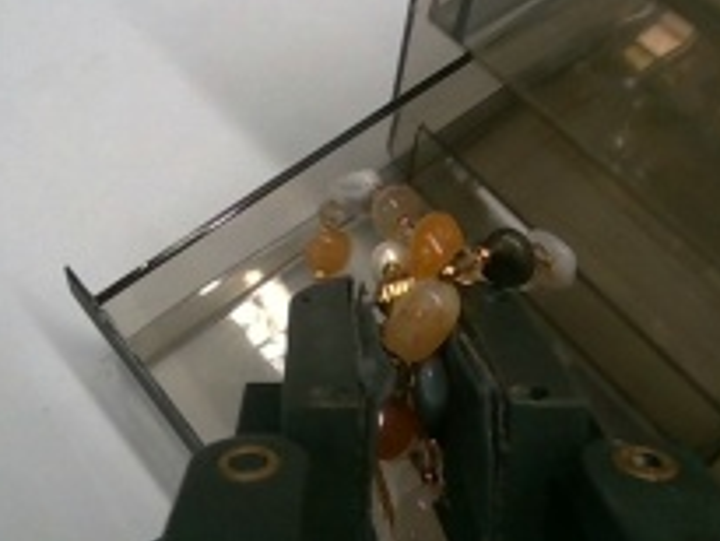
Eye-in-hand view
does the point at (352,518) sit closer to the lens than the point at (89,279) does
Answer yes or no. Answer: yes
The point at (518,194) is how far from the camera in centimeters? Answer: 14.4 cm
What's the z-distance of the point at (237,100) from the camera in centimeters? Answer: 16.7 cm
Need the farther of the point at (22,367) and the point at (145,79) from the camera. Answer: the point at (145,79)
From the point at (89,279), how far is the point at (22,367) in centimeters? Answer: 2.0 cm
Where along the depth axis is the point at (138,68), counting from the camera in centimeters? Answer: 16.9 cm
